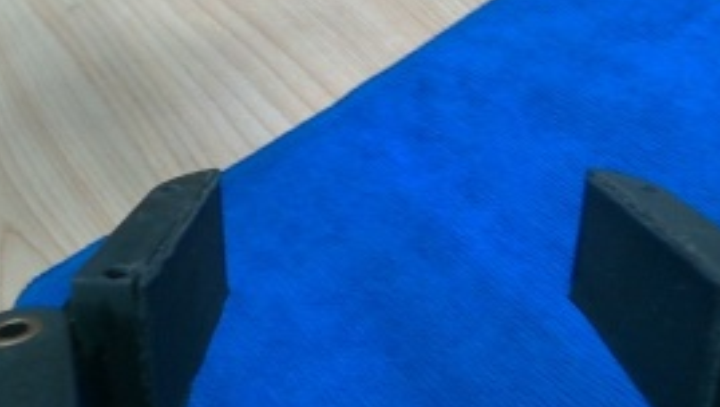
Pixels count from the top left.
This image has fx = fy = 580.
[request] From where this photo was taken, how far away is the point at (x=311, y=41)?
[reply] 0.258 m.
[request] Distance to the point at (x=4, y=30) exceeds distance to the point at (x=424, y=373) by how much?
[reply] 0.120 m.
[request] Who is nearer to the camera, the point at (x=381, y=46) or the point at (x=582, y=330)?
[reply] The point at (x=582, y=330).
